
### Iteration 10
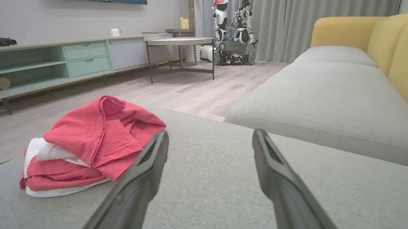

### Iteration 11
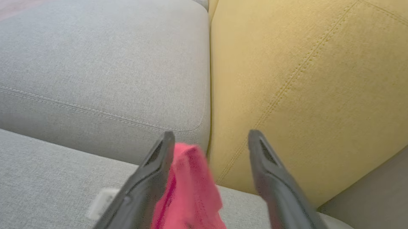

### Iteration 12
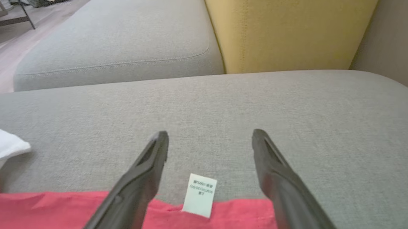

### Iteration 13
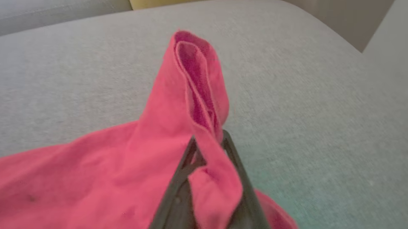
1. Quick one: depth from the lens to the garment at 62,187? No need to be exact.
0.15 m from the camera.
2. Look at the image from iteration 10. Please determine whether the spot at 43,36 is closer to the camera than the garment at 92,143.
Nope.
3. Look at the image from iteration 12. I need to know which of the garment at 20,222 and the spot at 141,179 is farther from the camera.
The garment at 20,222 is the more distant one.
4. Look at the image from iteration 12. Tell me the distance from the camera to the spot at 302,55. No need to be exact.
Close to 0.48 m.
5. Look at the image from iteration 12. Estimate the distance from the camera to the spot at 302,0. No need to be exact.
I'd say 0.40 m.
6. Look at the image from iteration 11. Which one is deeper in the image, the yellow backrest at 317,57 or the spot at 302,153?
The spot at 302,153 sits farther back.
